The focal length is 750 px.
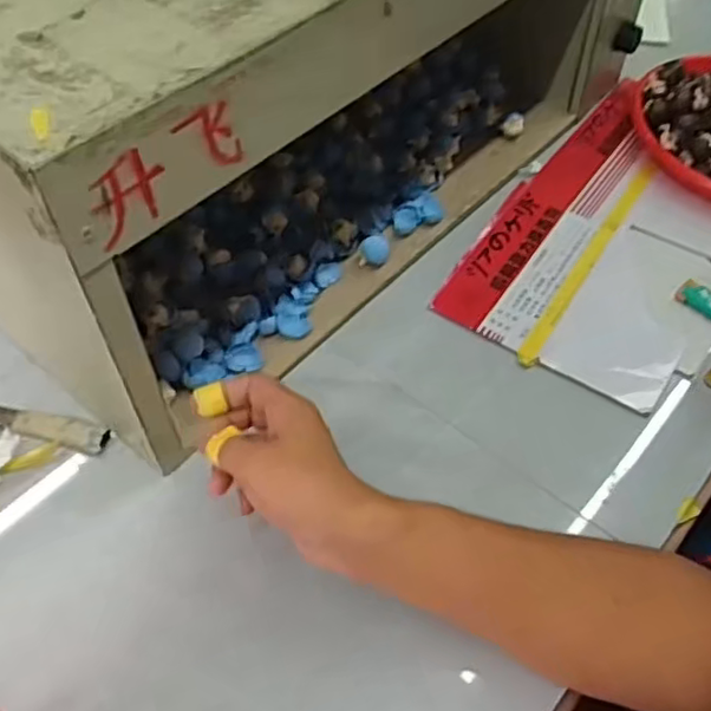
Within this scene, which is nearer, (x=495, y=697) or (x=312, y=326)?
(x=495, y=697)

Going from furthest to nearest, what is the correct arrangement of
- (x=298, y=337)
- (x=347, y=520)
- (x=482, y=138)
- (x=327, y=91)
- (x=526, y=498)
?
(x=482, y=138) > (x=298, y=337) > (x=526, y=498) > (x=327, y=91) > (x=347, y=520)

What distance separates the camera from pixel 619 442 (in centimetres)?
57.5

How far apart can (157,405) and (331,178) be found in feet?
1.034

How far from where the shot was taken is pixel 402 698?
1.521 feet

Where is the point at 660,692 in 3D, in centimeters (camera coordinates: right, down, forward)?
(17.3, 19.1, 41.7)

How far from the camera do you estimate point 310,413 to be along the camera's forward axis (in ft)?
1.556

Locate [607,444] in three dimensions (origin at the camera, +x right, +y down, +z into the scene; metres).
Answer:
(0.196, 0.069, 0.573)

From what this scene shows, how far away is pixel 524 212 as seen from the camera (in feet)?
2.316

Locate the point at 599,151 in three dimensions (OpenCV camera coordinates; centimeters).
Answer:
(25.1, -20.9, 75.9)

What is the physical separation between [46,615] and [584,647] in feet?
1.132

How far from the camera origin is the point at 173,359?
58.7cm

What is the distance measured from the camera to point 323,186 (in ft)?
2.349

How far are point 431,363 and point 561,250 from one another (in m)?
0.173

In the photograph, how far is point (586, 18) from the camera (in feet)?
2.341

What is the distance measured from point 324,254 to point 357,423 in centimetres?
14.9

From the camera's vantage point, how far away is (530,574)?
1.406 ft

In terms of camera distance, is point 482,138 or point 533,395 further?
point 482,138

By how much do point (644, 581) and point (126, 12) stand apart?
1.419 ft

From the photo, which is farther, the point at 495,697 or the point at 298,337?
the point at 298,337

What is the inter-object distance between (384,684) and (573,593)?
0.134 meters

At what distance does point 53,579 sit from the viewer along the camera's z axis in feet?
1.721

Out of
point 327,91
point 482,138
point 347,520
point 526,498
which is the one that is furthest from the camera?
point 482,138
